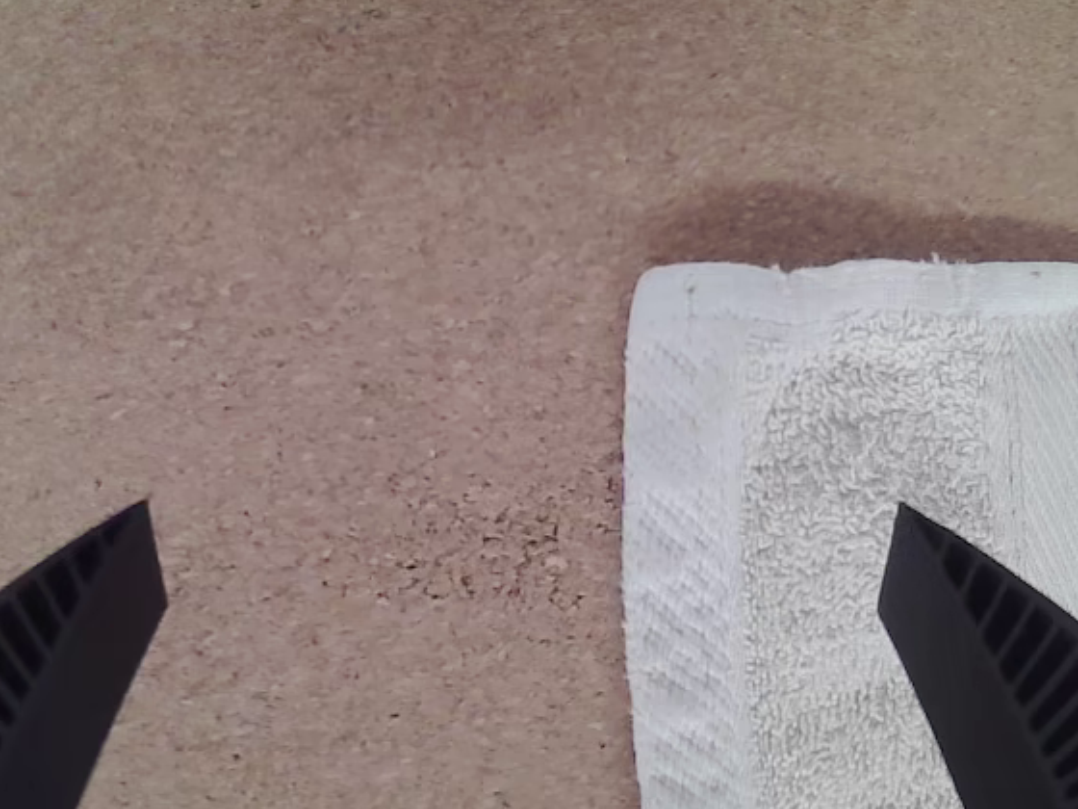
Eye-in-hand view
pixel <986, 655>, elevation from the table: 59 millimeters
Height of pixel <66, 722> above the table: 52 millimeters
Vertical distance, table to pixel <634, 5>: 0 millimeters
